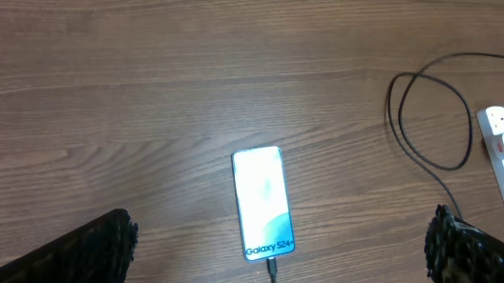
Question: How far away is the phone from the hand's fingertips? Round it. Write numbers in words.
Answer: Fifteen inches.

